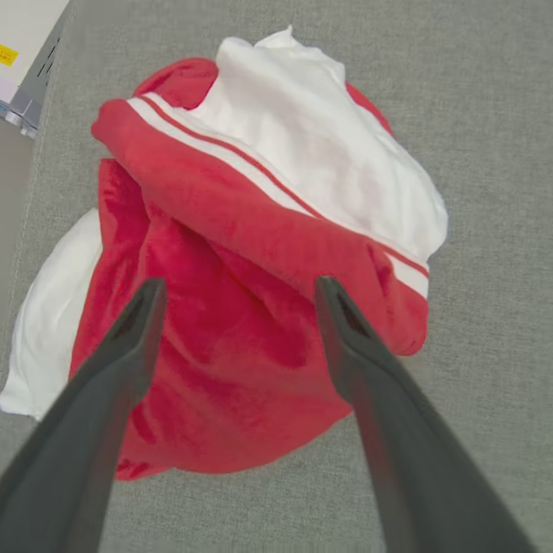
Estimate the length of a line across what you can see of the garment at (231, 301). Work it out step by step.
Real size ~ 20.1 cm
Endpoints: (165, 470), (328, 56)
Size in pixels = sqrt((328 - 165)**2 + (470 - 56)**2) = 445 px
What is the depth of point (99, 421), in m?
0.065
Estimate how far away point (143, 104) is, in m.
0.168
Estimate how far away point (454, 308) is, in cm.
18.7
